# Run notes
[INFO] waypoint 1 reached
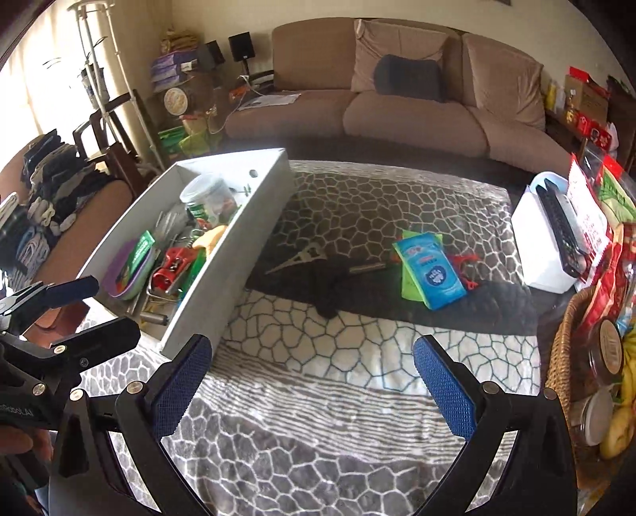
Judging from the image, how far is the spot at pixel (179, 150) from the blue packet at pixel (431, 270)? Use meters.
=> around 1.605 m
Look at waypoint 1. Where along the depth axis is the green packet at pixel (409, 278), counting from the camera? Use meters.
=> around 0.338 m
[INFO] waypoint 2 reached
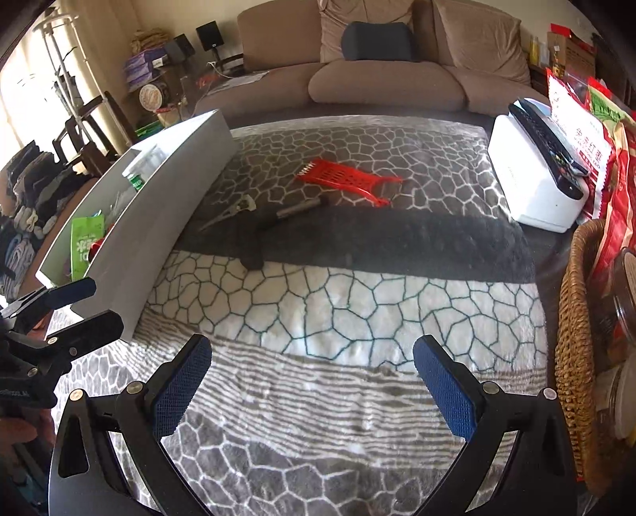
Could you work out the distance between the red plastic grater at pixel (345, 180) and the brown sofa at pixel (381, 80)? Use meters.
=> around 0.741 m
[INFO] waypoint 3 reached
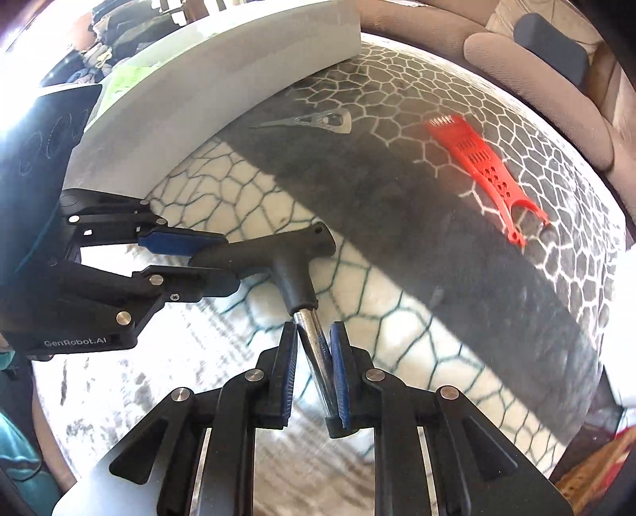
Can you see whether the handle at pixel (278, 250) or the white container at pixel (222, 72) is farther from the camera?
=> the white container
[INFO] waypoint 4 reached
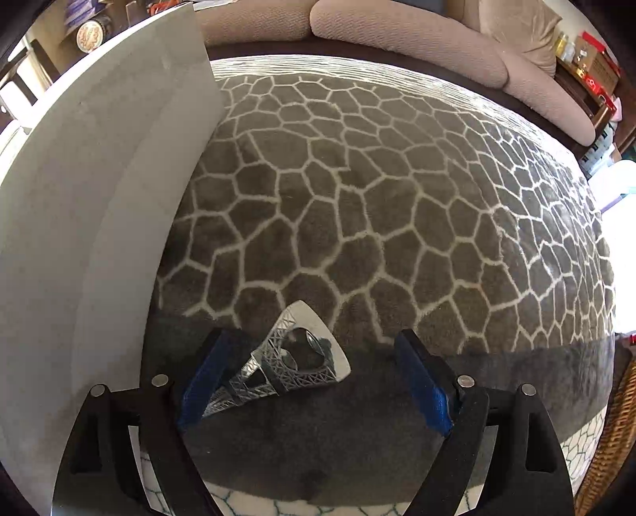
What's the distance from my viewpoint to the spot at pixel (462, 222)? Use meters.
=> around 0.139 m
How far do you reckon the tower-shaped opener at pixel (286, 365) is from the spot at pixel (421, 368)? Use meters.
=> around 0.062 m
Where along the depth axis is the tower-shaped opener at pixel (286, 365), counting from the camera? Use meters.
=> around 0.110 m
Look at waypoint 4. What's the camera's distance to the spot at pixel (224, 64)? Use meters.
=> around 0.210 m
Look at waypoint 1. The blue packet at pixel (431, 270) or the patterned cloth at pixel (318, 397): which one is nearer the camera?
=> the patterned cloth
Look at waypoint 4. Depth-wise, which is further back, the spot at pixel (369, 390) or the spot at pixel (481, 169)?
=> the spot at pixel (481, 169)
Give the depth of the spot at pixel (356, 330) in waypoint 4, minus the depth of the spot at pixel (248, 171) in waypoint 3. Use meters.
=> -0.077 m
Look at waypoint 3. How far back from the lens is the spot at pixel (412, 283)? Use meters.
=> around 0.147 m
